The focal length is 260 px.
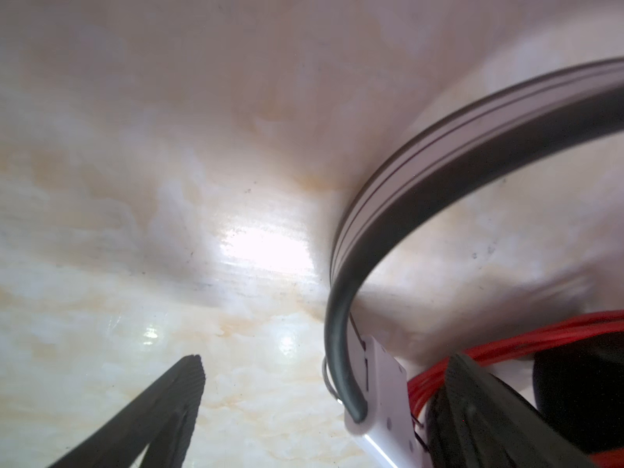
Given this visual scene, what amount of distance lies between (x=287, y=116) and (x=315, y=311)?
8.1cm

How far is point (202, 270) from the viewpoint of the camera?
103mm

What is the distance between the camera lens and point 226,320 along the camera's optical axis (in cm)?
11.9

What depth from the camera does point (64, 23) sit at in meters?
0.062

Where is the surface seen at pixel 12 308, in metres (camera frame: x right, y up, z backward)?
(-0.109, -0.025, -0.101)

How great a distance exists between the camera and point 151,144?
7.8cm

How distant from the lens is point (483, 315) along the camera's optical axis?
144mm

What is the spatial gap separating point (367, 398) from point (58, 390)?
0.457ft

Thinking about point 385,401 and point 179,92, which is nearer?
point 179,92

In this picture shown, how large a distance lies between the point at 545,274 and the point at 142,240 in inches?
7.35

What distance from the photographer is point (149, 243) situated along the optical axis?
95 millimetres

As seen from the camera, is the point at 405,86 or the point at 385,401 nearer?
the point at 405,86

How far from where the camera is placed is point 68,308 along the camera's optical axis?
0.104 metres

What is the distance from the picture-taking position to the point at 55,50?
0.211 feet

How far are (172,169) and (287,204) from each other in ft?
0.123

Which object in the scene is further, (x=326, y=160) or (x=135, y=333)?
(x=135, y=333)

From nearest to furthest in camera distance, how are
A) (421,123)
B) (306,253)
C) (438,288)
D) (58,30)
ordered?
1. (58,30)
2. (421,123)
3. (306,253)
4. (438,288)

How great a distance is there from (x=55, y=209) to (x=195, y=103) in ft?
0.180

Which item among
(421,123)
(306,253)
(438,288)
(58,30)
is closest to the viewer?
(58,30)

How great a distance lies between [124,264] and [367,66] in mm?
103

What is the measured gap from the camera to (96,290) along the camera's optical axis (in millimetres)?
102

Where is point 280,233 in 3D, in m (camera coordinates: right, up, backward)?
(-0.011, 0.001, -0.099)

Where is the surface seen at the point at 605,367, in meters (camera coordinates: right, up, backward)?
(0.146, -0.062, -0.127)
